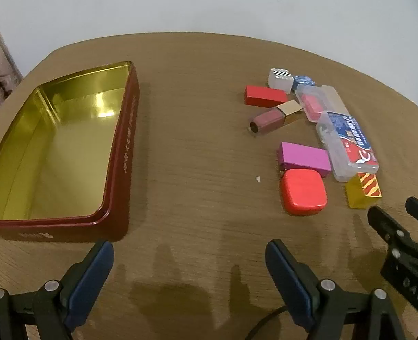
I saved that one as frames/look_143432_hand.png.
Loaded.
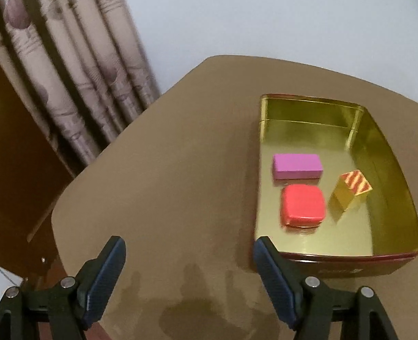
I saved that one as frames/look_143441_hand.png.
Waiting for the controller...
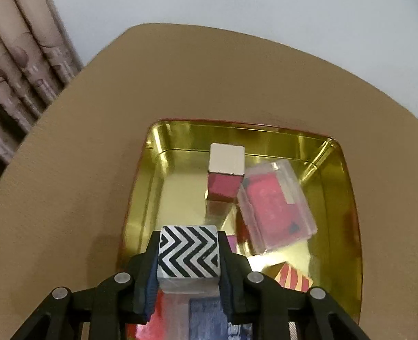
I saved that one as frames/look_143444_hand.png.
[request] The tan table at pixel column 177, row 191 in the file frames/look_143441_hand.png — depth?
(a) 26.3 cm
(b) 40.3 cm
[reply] (a)
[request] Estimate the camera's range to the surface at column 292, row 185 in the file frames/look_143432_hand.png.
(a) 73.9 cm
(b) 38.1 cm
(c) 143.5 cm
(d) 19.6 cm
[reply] (d)
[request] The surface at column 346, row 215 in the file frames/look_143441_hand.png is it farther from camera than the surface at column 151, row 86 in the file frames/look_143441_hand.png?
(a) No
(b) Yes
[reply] (a)
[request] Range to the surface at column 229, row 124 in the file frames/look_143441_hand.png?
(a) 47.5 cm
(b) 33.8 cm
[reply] (b)
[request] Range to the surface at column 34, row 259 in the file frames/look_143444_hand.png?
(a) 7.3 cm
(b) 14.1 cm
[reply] (b)
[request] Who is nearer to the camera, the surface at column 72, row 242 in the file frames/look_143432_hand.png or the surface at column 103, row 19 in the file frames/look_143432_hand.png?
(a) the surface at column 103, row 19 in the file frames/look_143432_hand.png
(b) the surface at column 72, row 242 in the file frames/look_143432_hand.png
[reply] (b)
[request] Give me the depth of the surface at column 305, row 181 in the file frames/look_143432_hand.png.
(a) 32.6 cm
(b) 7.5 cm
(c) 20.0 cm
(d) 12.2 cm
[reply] (c)
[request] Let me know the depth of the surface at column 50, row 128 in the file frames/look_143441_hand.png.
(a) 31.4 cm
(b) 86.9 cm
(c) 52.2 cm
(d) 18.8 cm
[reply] (c)
